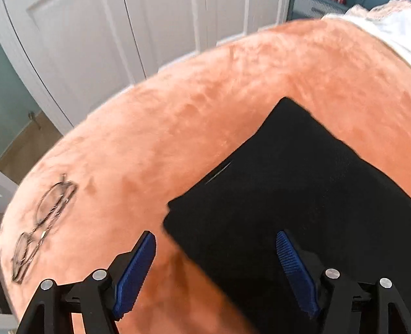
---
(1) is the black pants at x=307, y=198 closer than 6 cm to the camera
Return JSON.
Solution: {"result": false}
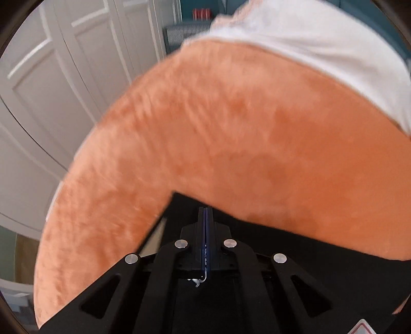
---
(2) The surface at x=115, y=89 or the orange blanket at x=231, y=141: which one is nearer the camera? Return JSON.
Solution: {"result": "orange blanket at x=231, y=141"}
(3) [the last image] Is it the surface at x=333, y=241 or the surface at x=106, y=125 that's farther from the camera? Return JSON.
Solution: {"result": "surface at x=106, y=125"}
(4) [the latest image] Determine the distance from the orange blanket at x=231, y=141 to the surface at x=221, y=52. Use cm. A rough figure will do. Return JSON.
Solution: {"result_cm": 36}
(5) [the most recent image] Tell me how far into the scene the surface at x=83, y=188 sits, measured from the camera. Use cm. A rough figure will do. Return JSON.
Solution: {"result_cm": 18}
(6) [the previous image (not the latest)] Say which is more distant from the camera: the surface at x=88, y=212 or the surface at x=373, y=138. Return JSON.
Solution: {"result": "surface at x=373, y=138"}
